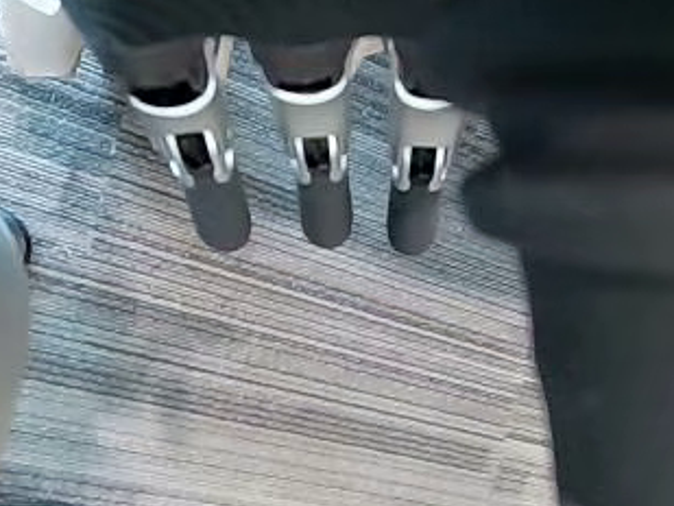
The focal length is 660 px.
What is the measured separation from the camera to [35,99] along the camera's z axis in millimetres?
543

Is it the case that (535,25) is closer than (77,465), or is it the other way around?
(535,25)

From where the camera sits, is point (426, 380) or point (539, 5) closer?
point (539, 5)

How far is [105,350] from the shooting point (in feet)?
1.83

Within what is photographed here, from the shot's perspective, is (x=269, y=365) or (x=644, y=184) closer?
(x=644, y=184)

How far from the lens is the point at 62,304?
0.55 m

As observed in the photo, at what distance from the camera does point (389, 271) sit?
0.65 metres

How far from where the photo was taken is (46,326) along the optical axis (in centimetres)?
54.5

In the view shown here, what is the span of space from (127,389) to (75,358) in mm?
50

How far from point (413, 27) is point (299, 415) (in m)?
0.57

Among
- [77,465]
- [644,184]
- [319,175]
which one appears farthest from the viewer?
[77,465]

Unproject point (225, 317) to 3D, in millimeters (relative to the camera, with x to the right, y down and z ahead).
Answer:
(-100, 59, 592)

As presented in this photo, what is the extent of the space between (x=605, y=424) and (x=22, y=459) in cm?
57.7

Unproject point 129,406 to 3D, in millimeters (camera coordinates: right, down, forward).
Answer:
(-181, 135, 564)

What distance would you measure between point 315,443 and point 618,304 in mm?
591

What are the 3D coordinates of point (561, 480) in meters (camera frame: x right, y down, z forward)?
(0.024, 0.024, 0.067)

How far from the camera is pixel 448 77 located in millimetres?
67

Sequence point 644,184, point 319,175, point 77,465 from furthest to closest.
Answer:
point 77,465 → point 319,175 → point 644,184

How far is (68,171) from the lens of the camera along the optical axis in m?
0.55

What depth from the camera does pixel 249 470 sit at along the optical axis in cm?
59.7

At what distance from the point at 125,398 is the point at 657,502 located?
559 mm

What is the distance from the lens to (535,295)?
0.219 ft

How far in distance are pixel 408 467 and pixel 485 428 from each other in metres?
0.10
